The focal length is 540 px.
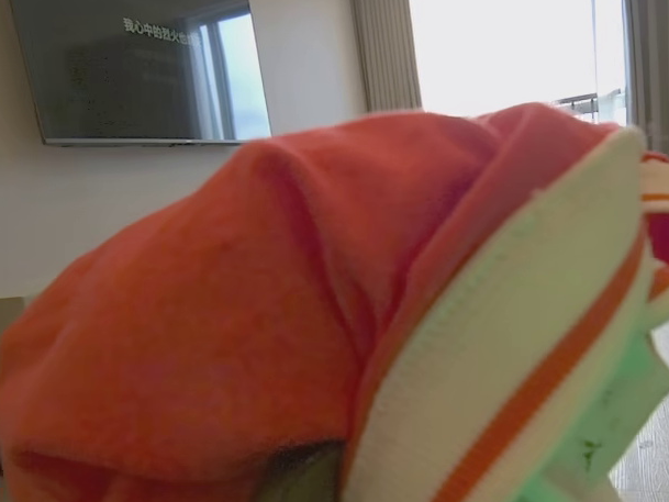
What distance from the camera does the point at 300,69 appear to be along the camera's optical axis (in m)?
2.949

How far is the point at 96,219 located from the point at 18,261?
294 mm

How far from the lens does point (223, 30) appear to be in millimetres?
2321

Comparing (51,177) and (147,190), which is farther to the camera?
(147,190)

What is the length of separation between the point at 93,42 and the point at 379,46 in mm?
2104

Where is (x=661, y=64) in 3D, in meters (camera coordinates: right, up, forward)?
(1.809, 1.033, 2.914)

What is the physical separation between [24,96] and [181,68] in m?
0.606

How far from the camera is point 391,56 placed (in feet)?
11.338

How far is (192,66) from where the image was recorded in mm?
2148

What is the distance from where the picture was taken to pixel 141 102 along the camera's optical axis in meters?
1.909

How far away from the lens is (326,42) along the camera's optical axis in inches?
126.62

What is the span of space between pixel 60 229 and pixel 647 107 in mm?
2977

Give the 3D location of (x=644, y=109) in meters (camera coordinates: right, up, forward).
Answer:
(1.750, 0.800, 2.987)

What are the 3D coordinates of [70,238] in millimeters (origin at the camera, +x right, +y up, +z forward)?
(-805, 35, 1732)

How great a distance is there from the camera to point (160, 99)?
199.2 cm

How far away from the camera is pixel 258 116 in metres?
2.493

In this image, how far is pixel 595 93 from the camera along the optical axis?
3178 millimetres

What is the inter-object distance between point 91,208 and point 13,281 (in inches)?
13.83

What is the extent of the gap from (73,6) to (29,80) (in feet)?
0.997
